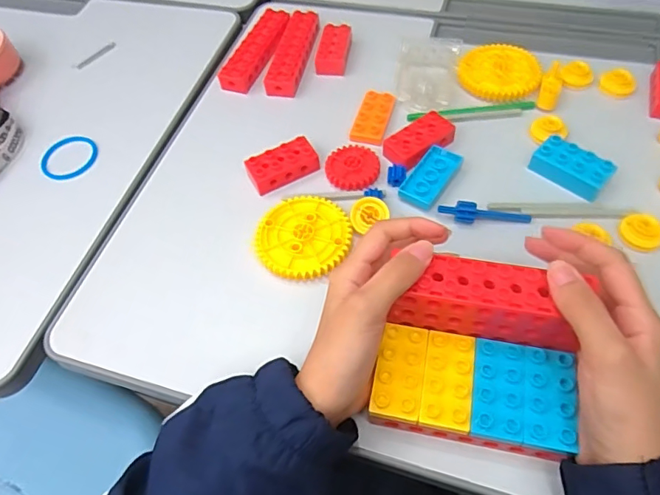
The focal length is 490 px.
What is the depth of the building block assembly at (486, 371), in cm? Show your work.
Endpoints: (376, 362), (575, 362)
Actual span: about 12.7 cm
Apparent span = 575 - 376 = 199 px
Distance = focal length * actual span / apparent span = 490 * 12.7 / 199 = 31.3 cm
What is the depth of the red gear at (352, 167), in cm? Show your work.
Endpoints: (324, 167), (380, 167)
Actual span: about 5.2 cm
Apparent span = 380 - 324 = 56 px
Distance = focal length * actual span / apparent span = 490 * 5.2 / 56 = 45.5 cm
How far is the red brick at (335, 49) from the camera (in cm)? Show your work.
Endpoints: (341, 24), (330, 75)
Actual span: about 5.9 cm
Apparent span = sqrt((341 - 330)^2 + (75 - 24)^2) = 52 px
Distance = focal length * actual span / apparent span = 490 * 5.9 / 52 = 55.6 cm
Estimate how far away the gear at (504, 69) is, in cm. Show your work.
Endpoints: (456, 73), (542, 73)
Actual span: about 9.0 cm
Apparent span = 542 - 456 = 86 px
Distance = focal length * actual span / apparent span = 490 * 9.0 / 86 = 51.3 cm
